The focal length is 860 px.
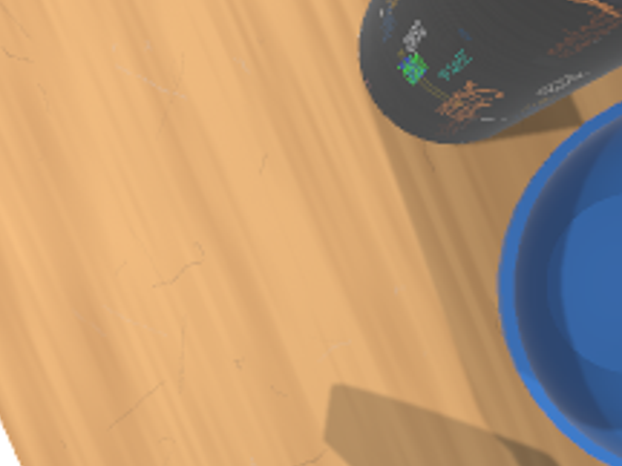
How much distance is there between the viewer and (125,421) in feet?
0.786

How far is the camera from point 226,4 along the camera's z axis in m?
0.246

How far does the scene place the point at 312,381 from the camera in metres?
0.244

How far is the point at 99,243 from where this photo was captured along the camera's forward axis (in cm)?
24.1

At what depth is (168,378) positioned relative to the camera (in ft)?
0.790
